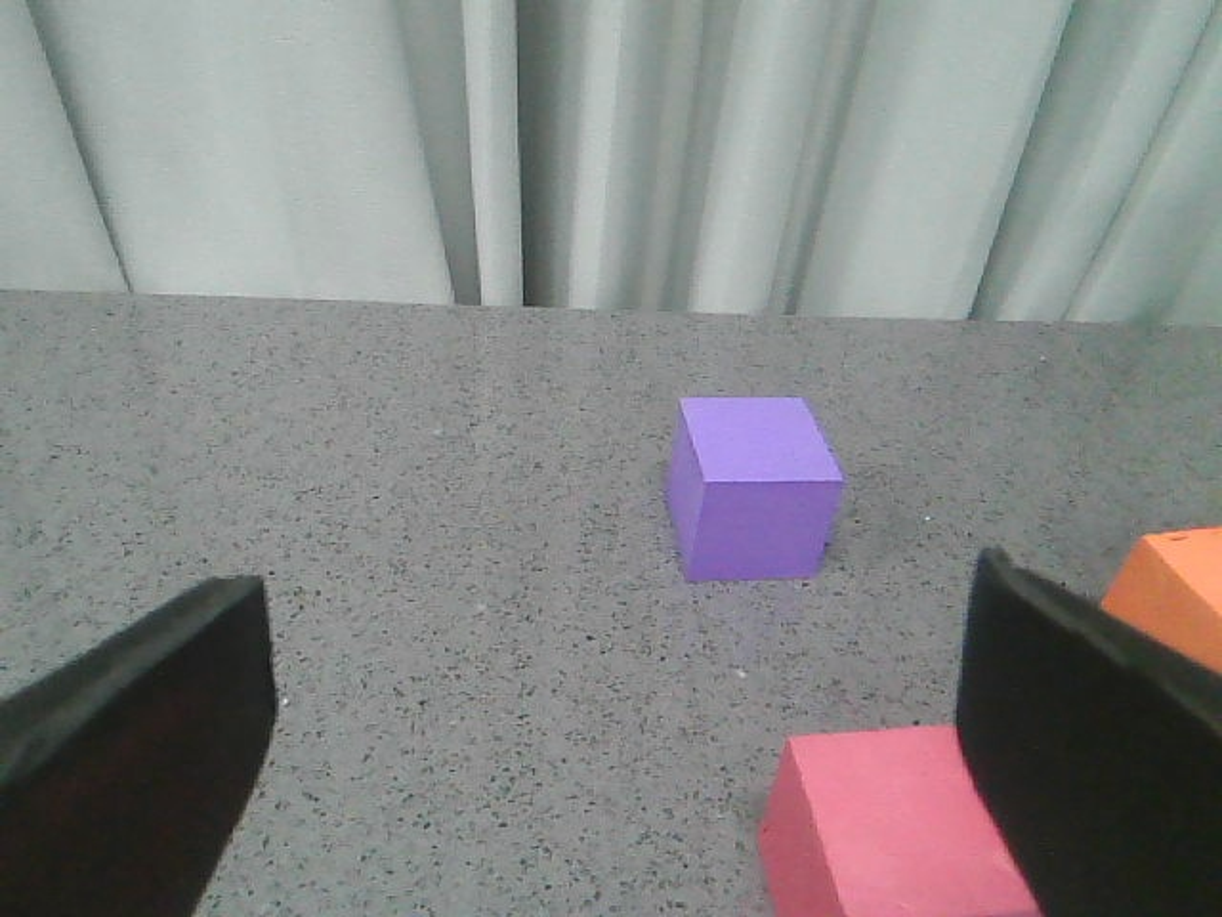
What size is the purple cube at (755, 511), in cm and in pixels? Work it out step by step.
Real span: about 8.2 cm
Endpoints: (755, 398), (755, 577)
Span in pixels = 577 - 398 = 179 px
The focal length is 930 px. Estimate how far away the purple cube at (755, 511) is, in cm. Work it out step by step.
Depth = focal length * real span / span in pixels = 930 * 8.2 / 179 = 42.6 cm
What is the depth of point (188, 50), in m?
0.508
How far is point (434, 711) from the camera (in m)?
0.359
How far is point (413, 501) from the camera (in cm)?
45.0
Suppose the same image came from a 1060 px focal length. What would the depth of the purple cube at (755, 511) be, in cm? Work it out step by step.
Depth = focal length * real span / span in pixels = 1060 * 8.2 / 179 = 48.6 cm
